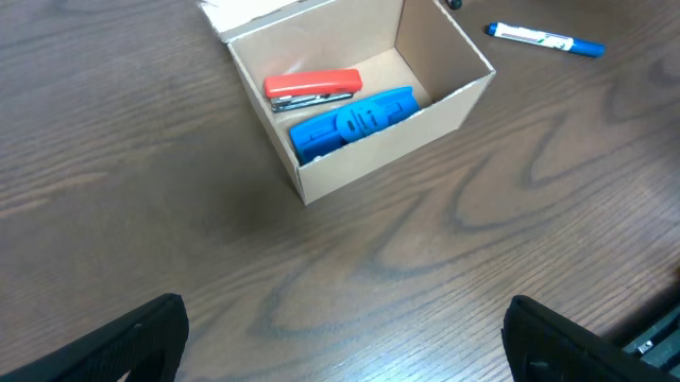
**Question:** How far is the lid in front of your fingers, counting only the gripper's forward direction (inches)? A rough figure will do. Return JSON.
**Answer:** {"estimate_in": 15}

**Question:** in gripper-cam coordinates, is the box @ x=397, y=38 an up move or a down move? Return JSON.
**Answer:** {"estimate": "up"}

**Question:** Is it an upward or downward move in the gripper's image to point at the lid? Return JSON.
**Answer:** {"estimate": "up"}

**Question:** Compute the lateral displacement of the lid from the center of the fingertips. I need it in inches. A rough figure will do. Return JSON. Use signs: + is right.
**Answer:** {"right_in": -5}

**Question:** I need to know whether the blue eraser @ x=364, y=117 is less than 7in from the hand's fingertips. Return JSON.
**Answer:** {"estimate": false}

